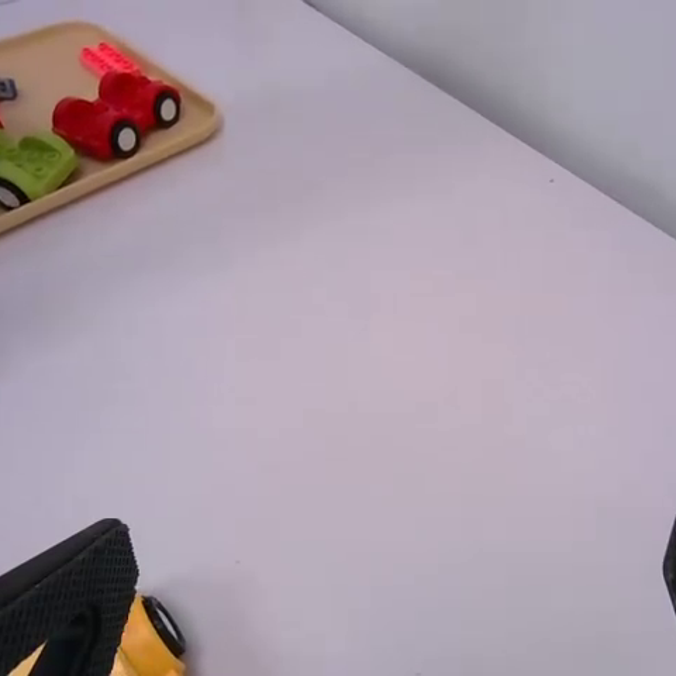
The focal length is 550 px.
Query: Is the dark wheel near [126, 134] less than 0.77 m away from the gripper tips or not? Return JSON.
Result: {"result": true}
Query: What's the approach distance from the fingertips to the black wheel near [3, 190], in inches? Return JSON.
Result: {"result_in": 12.3}
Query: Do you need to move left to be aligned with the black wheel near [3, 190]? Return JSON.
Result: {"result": true}
